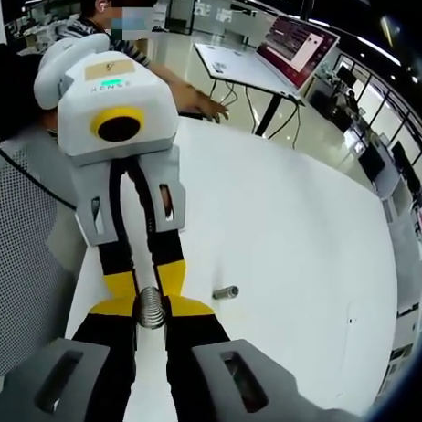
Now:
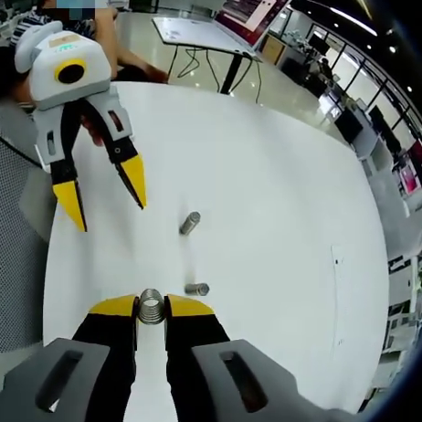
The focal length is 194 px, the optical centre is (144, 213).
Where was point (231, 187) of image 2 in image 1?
[266, 249]
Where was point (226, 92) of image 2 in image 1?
[262, 133]
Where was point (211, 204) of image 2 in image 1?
[245, 267]
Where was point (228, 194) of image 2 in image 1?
[262, 256]
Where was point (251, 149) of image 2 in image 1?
[288, 205]
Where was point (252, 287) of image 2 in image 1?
[269, 350]
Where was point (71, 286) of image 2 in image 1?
hidden
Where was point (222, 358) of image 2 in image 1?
on the gripper
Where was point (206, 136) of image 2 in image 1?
[247, 189]
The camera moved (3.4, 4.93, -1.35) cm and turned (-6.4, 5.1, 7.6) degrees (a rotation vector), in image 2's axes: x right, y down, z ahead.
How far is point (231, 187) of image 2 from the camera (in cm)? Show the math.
In image 1: (266, 249)
Lens distortion: too large to triangulate
Estimated depth ≈ 32.1 cm
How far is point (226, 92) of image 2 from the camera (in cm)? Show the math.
In image 1: (262, 133)
Lens distortion: too large to triangulate
Estimated depth ≈ 65.6 cm
